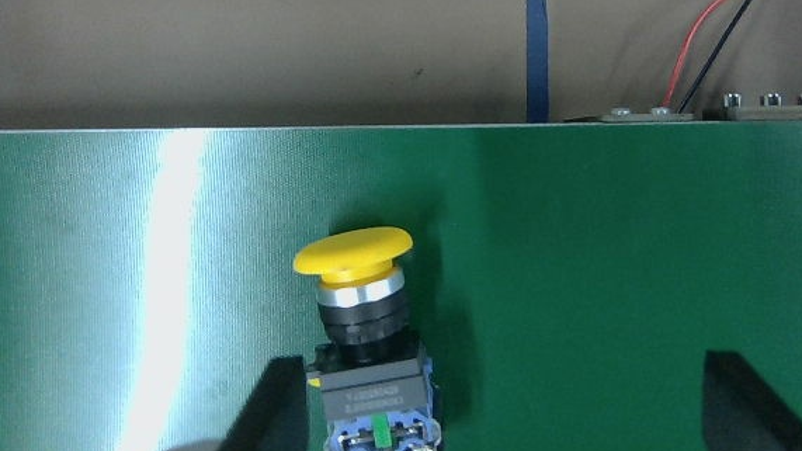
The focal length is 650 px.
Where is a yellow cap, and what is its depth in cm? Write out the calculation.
Pixel: (351, 259)
Opposite edges: (294, 269), (410, 248)
Size in pixels = √((410 - 294)² + (269 - 248)²) = 118 px
Real size ≈ 3.8 cm
Distance from the camera = focal length × real size / size in pixels = 650 × 3.8 / 118 = 20.9 cm
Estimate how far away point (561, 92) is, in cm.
30.5
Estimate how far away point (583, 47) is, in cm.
30.5
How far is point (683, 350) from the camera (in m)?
0.23
